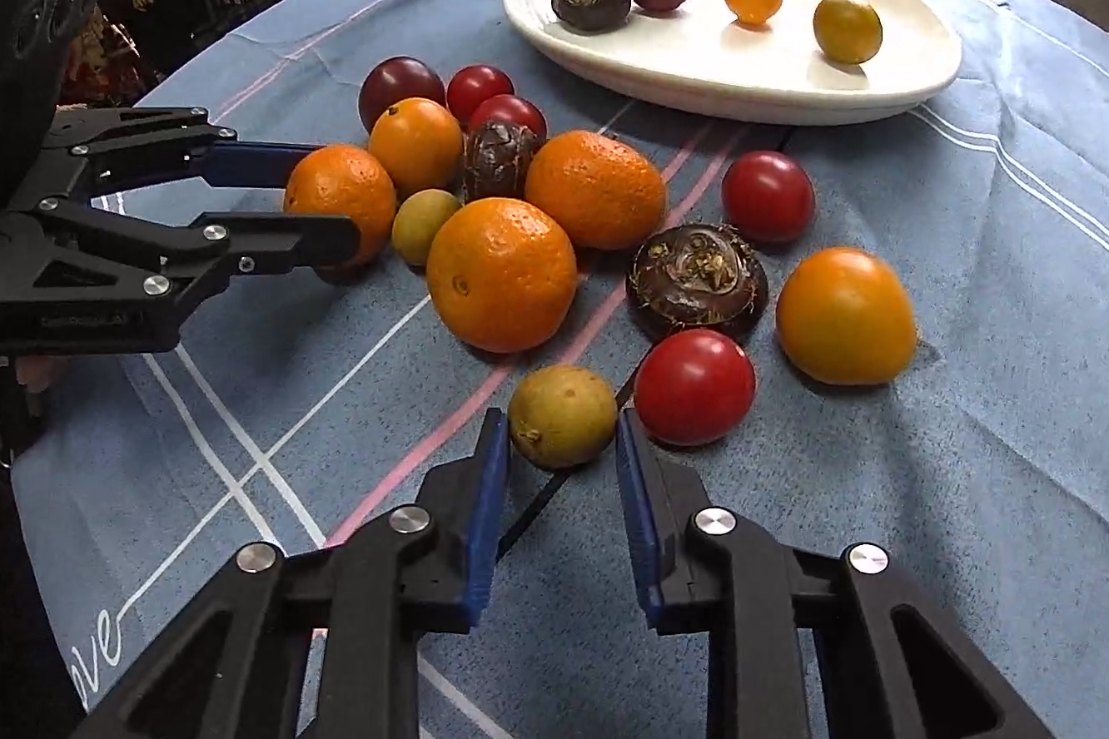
Which side of the image would the larger orange at (x=502, y=274) move toward on its way to the dark brown wrinkled fruit at (x=696, y=274), the left or the right?
Options: right | left
right
Which horizontal direction does the larger orange at (x=502, y=274) take toward the white plate at (x=687, y=60) in this image, right or left?
Options: left | right
right
If the dark brown wrinkled fruit at (x=696, y=274) stays put, does the white plate at (x=687, y=60) need a nudge closer to the camera or farther from the camera to meet it?
Options: farther | closer
closer
Relative to the photo, should the dark brown wrinkled fruit at (x=696, y=274) be pushed down or up so it arrives at the white plate at (x=687, y=60)?
Options: up | down
up
Does the larger orange at (x=502, y=274) measure wider than 2.2 cm?
Options: Yes | No
Yes
With the white plate at (x=687, y=60) as the fixed target, is the small orange at (x=604, y=191) moved down or up in the image?
Options: down | up
up
